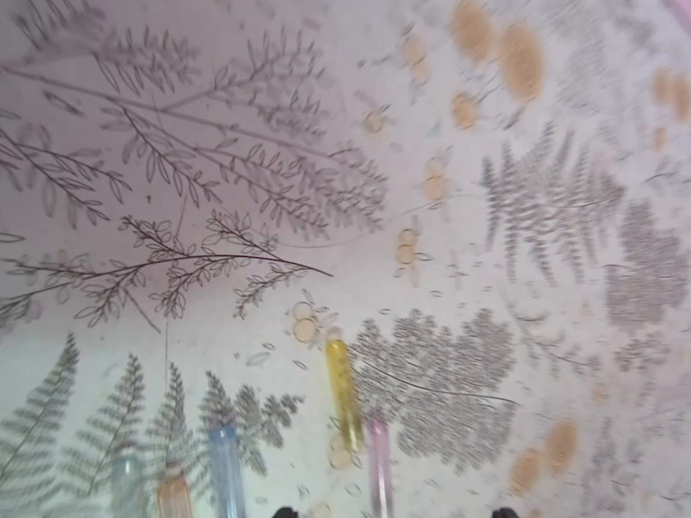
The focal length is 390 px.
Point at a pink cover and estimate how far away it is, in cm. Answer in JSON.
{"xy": [381, 470], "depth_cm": 19.1}
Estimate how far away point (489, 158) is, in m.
0.216
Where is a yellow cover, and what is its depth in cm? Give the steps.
Pixel: (343, 391)
Edge pixels: (334, 338), (355, 451)
Size in the image = √((355 − 334)² + (451 − 338)²) = 115 px
Actual size ≈ 5.1 cm
Depth = focal length × actual size / size in the image = 390 × 5.1 / 115 = 17.3 cm
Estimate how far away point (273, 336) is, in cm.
15.8
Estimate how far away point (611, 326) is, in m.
0.299
